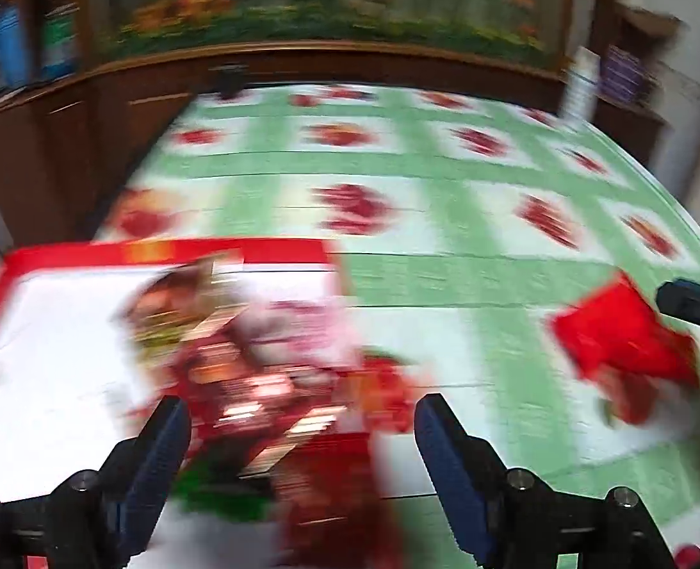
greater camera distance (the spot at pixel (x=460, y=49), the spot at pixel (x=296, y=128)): The spot at pixel (x=460, y=49).
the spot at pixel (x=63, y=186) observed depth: 1184 mm.
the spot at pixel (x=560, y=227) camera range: 384 mm.
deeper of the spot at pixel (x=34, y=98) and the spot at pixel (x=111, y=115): The spot at pixel (x=111, y=115).
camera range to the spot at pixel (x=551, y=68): 1291 mm.
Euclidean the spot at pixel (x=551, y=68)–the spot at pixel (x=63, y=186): 1993 mm.
